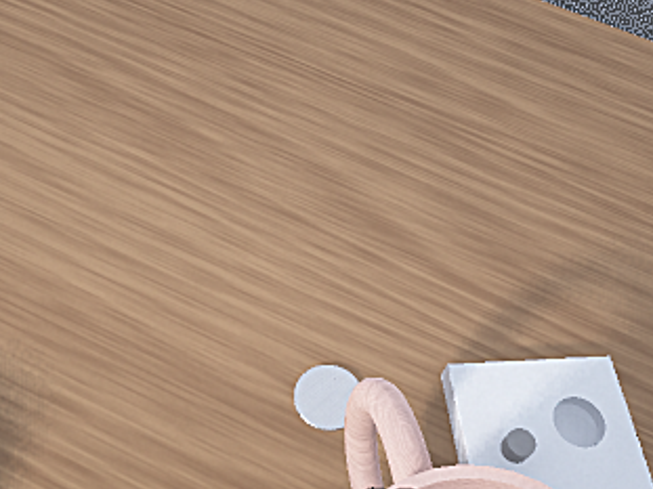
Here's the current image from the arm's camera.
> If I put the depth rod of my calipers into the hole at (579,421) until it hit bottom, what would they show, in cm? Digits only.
0.6
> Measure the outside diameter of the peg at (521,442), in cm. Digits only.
1.0
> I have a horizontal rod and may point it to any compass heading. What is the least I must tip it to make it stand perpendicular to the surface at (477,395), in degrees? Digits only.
90
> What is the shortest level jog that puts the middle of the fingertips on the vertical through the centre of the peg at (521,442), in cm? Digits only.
8.4
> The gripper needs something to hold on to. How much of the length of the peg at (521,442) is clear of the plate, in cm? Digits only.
0.7
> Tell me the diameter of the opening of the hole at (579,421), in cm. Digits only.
1.9
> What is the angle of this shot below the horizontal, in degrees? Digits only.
54
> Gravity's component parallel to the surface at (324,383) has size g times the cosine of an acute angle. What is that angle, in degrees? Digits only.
90
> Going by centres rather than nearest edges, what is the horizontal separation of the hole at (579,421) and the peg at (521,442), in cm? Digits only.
2.7
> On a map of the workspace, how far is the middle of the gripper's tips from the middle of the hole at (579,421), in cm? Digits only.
11.1
